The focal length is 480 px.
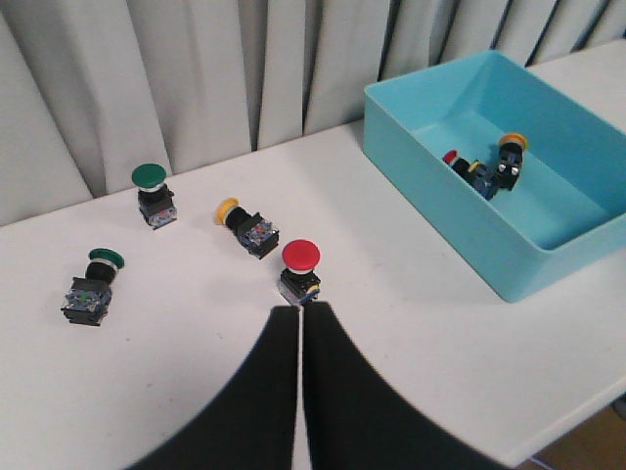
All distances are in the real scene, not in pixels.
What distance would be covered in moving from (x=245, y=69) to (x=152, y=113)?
0.122 m

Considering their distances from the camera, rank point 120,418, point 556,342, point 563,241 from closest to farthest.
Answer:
1. point 120,418
2. point 556,342
3. point 563,241

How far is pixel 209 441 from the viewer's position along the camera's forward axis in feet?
0.208

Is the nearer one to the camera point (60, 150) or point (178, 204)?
point (60, 150)

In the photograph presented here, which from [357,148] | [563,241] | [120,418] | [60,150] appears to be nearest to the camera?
[120,418]

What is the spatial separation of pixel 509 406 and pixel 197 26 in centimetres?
48.5

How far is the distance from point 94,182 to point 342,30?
36.6 centimetres

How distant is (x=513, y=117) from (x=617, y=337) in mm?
341

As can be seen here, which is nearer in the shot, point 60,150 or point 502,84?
point 60,150

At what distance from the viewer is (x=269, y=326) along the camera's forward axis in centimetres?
10.4

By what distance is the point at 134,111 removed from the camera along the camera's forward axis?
0.543m

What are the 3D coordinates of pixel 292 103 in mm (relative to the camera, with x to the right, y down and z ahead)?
(-27, -150, 653)

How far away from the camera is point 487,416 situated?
0.444 m

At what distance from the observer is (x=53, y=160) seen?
1.785ft

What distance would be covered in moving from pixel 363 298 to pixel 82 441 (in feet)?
0.968

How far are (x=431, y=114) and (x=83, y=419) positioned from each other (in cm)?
58.6

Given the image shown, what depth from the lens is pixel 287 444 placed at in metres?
0.069

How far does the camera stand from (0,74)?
0.451m

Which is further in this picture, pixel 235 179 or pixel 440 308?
pixel 235 179

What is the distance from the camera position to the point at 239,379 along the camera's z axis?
8.1 cm

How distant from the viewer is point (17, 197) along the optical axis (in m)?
0.559

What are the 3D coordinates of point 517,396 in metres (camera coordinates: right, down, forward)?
(0.195, 0.173, 0.459)

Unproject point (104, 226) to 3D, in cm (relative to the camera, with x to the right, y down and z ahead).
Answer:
(-25.0, 1.6, 57.8)
